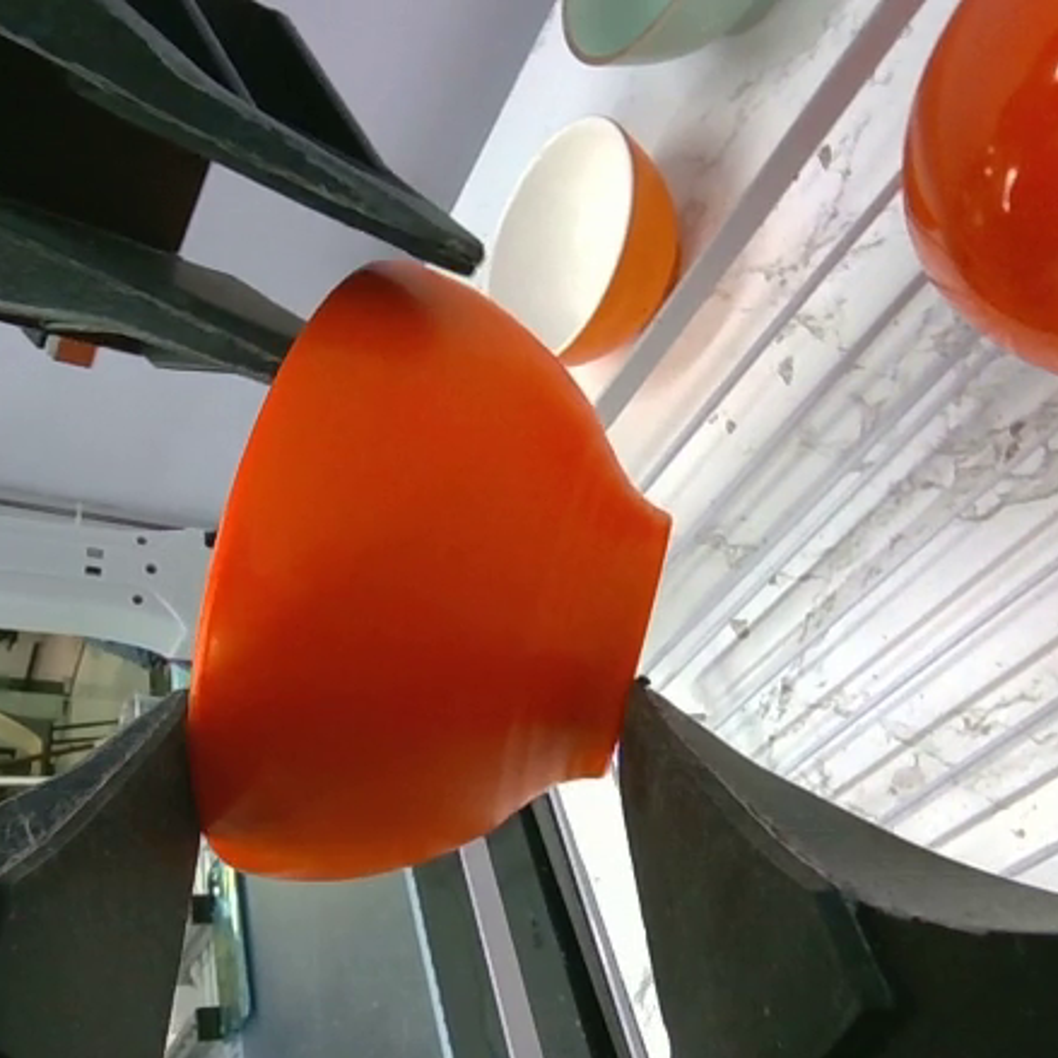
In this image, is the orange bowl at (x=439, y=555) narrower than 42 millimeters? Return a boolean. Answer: false
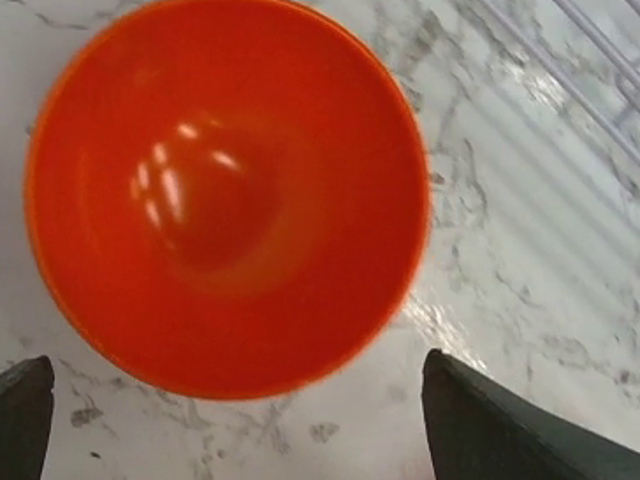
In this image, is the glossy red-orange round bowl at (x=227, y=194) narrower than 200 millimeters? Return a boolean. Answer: true
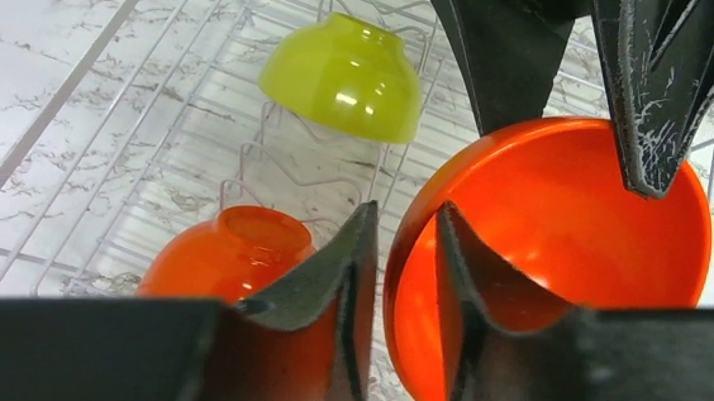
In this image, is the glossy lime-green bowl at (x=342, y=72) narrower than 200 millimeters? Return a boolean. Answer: true
